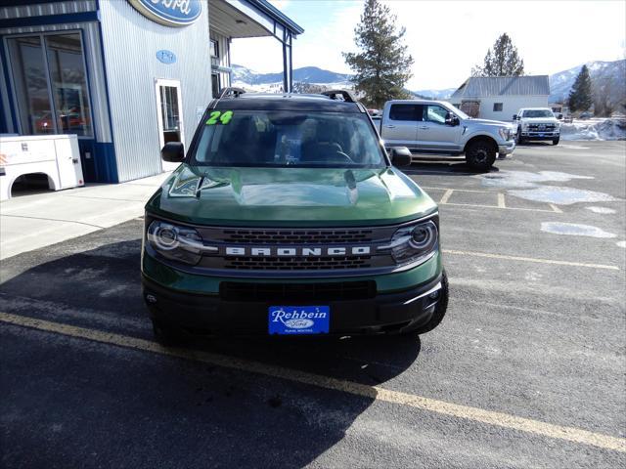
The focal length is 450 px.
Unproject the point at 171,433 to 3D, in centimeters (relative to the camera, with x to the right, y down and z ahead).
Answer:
(-77, 108, 243)

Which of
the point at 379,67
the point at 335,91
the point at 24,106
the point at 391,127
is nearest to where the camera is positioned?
the point at 335,91

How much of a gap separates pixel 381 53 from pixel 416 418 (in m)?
51.9

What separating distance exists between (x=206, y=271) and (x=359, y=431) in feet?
4.06

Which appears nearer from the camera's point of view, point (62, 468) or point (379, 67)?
point (62, 468)

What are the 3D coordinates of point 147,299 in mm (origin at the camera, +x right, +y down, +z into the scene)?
(-987, 387, 2660)

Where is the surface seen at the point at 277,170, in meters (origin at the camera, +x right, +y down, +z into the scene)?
(-0.28, -0.50, 3.46)

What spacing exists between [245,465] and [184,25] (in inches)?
489

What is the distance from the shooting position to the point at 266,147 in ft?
12.7

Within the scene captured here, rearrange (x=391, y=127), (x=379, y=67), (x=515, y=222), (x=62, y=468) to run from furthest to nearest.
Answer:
(x=379, y=67) → (x=391, y=127) → (x=515, y=222) → (x=62, y=468)

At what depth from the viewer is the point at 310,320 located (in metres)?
2.47

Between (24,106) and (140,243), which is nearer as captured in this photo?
(140,243)

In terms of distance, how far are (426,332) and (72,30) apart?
9.82 m

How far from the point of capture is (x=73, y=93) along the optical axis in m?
10.1

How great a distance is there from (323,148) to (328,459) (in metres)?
2.50

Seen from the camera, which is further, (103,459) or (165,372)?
(165,372)

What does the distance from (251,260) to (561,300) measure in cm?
331

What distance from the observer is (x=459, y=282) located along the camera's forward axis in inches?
184

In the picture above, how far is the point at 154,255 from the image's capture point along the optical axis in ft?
8.67

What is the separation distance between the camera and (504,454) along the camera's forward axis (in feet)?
7.64

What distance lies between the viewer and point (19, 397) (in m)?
2.71

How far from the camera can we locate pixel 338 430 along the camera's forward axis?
2.49 meters

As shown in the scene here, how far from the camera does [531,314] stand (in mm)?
3980
